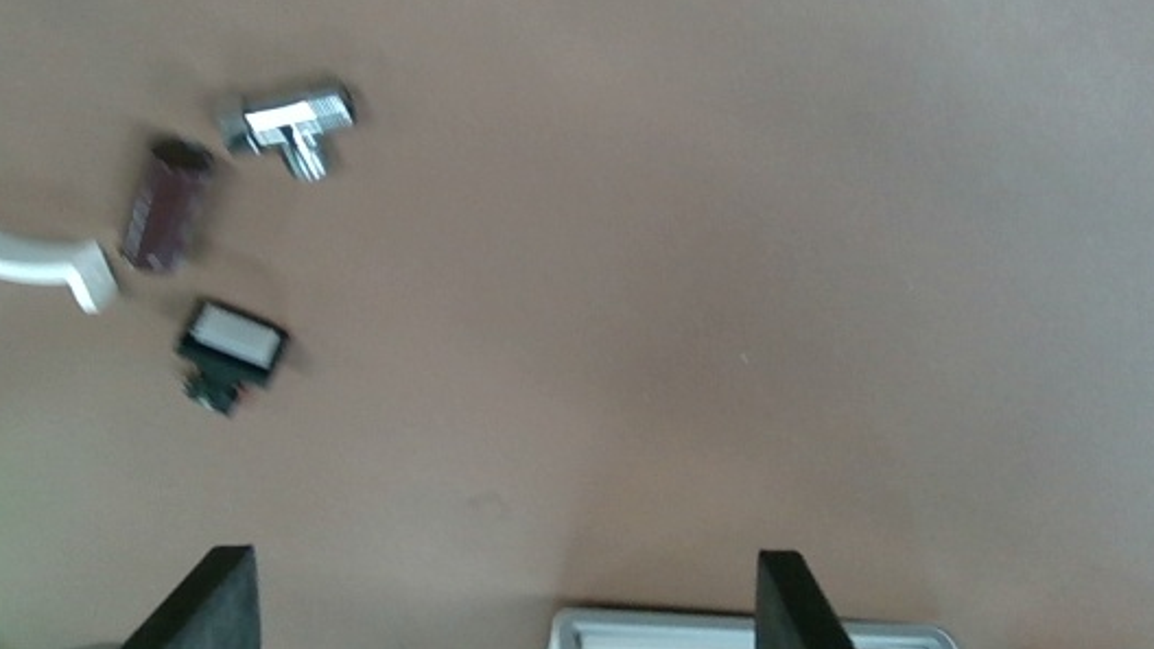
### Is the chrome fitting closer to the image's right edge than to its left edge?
No.

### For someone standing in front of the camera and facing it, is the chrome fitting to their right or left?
Right.

